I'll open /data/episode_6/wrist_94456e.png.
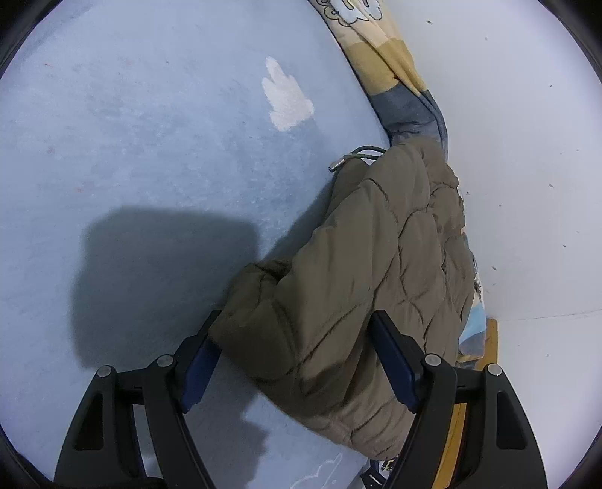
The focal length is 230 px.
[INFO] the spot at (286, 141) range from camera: 0.172 meters
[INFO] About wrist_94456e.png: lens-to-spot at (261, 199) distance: 0.147 meters
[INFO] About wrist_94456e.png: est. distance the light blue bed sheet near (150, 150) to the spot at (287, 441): 0.230 meters
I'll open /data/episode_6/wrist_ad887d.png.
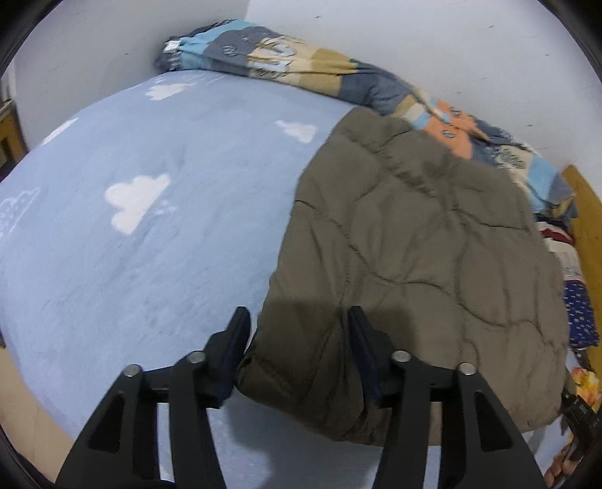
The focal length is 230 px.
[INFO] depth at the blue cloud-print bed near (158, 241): 0.201 meters
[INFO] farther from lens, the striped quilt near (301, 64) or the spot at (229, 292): The striped quilt near (301, 64)
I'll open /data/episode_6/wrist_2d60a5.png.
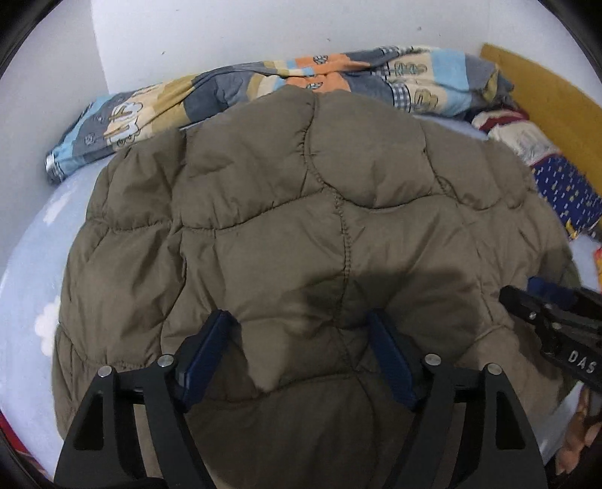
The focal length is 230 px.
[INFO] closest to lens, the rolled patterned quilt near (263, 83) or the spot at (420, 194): The spot at (420, 194)
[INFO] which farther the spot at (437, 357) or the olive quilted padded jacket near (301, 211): The olive quilted padded jacket near (301, 211)
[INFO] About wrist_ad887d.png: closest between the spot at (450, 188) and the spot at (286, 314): The spot at (286, 314)
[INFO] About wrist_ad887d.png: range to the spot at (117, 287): 0.163 meters
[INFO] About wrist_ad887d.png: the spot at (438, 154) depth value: 0.191 meters
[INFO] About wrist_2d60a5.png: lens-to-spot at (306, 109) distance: 0.129 meters
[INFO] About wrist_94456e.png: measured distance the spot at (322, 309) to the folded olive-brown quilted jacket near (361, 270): 0.031 meters
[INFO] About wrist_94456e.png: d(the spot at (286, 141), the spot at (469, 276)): 0.267 meters
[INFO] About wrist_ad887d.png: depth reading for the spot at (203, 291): 0.185 meters
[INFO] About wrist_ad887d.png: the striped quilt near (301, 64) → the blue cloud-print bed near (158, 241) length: 0.597 meters
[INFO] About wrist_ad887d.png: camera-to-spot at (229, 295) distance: 0.189 meters
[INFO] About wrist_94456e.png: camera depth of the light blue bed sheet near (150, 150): 0.088 meters
